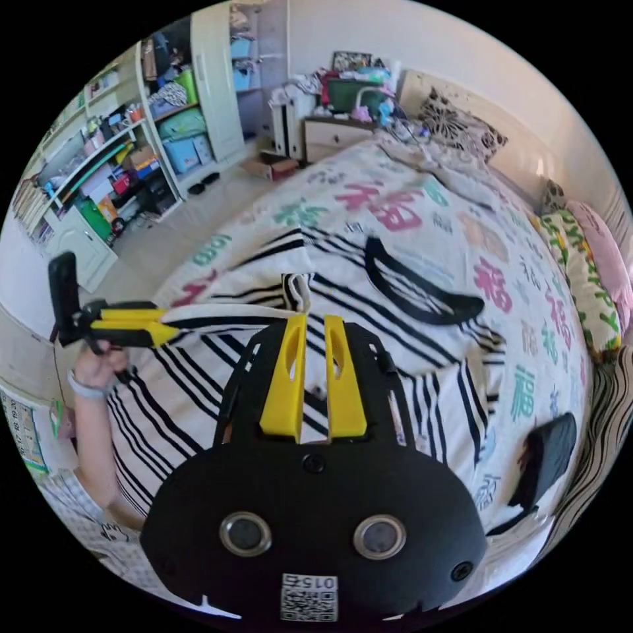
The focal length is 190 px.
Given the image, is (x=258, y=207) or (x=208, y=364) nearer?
(x=208, y=364)

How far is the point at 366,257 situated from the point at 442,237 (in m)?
0.208

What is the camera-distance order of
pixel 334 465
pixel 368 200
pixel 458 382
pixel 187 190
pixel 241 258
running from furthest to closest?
pixel 187 190
pixel 368 200
pixel 241 258
pixel 458 382
pixel 334 465

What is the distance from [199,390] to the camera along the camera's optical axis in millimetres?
203

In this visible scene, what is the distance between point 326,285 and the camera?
0.262 metres

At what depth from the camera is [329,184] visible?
396 millimetres

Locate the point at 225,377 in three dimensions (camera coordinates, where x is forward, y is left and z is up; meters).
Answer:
(0.213, 0.115, -0.073)

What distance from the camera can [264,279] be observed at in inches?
10.56

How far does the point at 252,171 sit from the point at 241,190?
0.198m

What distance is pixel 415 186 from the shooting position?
1.308 feet

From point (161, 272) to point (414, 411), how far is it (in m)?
1.337

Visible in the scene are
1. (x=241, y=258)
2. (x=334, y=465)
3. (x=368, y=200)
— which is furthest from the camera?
(x=368, y=200)

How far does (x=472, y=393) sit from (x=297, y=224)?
0.405 metres

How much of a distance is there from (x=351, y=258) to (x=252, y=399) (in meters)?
0.264

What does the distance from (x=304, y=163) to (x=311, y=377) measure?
5.313 ft

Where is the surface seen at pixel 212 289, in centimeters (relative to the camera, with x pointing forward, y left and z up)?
(26.6, 16.4, 4.9)

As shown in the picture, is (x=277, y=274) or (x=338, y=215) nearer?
(x=277, y=274)

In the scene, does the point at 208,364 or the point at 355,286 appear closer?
the point at 208,364

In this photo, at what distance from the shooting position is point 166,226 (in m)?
1.060

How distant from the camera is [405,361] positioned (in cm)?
21.7

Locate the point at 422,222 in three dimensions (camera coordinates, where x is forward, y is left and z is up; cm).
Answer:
(33.4, -23.4, 21.2)

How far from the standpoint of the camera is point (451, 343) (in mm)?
227

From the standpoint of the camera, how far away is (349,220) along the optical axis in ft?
1.069
